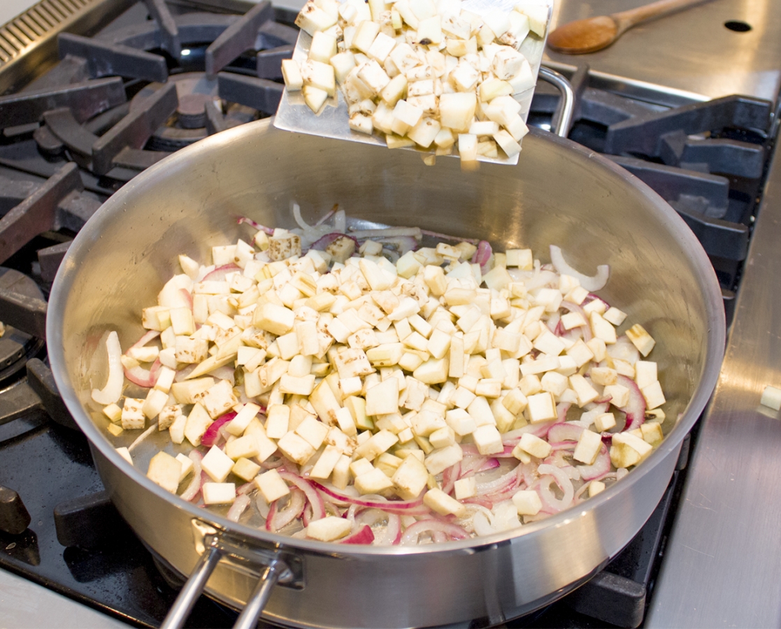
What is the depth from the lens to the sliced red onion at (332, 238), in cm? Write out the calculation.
Opposite edges: (310, 245), (358, 244)
Actual size parallel to the image plane ≈ 3.2 cm
Apparent size = √((358 − 310)² + (245 − 244)²) = 48 px
Focal length ≈ 1320 px
Distance = focal length × actual size ÷ apparent size = 1320 × 3.2 ÷ 48 = 88.0 cm
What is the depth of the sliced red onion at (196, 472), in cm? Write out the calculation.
Opposite edges: (197, 450), (187, 501)
Actual size parallel to the image plane ≈ 2.9 cm
Apparent size = √((197 − 187)² + (501 − 450)²) = 52 px
Distance = focal length × actual size ÷ apparent size = 1320 × 2.9 ÷ 52 = 73.6 cm
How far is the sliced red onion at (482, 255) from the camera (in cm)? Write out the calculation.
Opposite edges: (482, 240), (483, 274)
Actual size parallel to the image plane ≈ 2.3 cm
Apparent size = √((483 − 482)² + (274 − 240)²) = 34 px
Distance = focal length × actual size ÷ apparent size = 1320 × 2.3 ÷ 34 = 89.3 cm
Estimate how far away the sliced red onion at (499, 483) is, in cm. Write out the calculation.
Opposite edges: (477, 494), (519, 477)
Actual size parallel to the image plane ≈ 2.6 cm
Apparent size = √((519 − 477)² + (494 − 477)²) = 45 px
Distance = focal length × actual size ÷ apparent size = 1320 × 2.6 ÷ 45 = 76.3 cm
